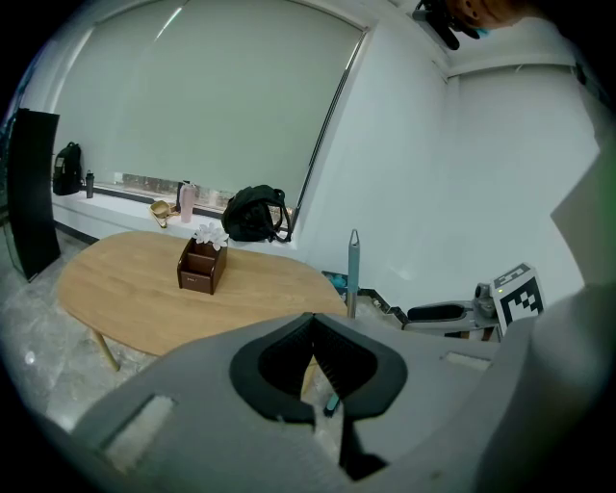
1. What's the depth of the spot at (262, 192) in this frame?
804 millimeters.
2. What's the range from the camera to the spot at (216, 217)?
1012 millimeters.
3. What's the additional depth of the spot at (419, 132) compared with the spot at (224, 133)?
117 millimeters.
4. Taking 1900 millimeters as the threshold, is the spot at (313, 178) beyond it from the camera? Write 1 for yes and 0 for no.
0
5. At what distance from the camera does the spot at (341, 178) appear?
875 millimeters.
